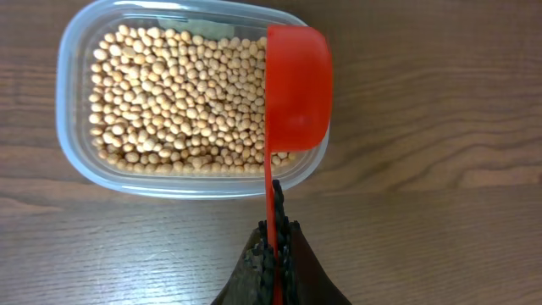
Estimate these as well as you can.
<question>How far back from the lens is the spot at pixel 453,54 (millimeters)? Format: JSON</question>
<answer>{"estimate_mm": 281}</answer>
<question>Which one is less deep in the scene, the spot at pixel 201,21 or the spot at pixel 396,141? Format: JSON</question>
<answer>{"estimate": "spot at pixel 201,21"}</answer>
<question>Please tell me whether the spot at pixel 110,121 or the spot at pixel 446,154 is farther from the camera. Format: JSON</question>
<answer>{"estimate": "spot at pixel 446,154"}</answer>
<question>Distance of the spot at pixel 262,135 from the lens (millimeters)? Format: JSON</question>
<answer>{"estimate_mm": 201}</answer>
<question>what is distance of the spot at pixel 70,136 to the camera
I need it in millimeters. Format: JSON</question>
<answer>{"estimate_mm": 152}</answer>
